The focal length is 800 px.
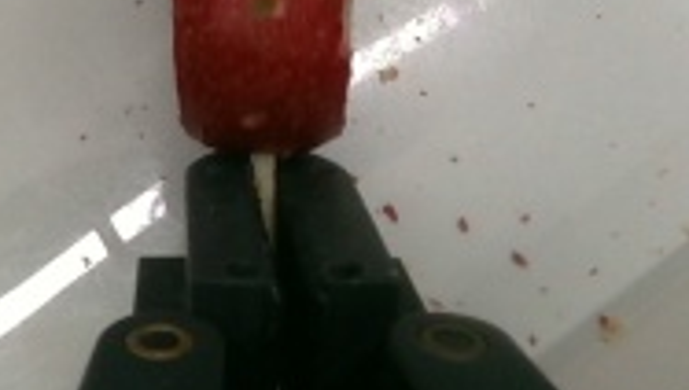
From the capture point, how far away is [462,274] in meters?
0.12

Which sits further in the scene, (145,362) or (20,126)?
(20,126)

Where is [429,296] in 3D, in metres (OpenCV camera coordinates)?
(0.011, 0.014, 0.118)

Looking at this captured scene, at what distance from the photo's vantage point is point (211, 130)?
9.4 centimetres

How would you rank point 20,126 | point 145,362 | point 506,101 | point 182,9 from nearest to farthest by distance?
point 145,362 → point 182,9 → point 20,126 → point 506,101

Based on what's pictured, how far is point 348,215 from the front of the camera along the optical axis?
0.294 ft

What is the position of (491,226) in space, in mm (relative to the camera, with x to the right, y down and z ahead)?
(21, 4, 124)

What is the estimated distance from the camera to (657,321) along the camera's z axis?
12.5 centimetres

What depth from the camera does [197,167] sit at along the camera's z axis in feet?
0.29

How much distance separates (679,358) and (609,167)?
0.099 feet

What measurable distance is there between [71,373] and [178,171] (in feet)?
0.10

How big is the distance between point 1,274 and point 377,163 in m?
0.06

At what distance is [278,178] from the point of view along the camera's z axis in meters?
0.10

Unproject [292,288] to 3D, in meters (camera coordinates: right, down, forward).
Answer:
(-0.006, 0.010, 0.084)

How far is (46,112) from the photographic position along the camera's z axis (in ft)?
0.36

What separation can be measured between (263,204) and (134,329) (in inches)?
1.06

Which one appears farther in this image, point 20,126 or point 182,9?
point 20,126

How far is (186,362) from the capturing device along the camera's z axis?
2.69 inches

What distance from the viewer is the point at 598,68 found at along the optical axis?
0.446 ft

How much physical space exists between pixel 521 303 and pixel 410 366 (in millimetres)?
54

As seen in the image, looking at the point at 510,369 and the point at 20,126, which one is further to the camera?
the point at 20,126

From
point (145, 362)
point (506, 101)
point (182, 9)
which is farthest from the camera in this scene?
point (506, 101)
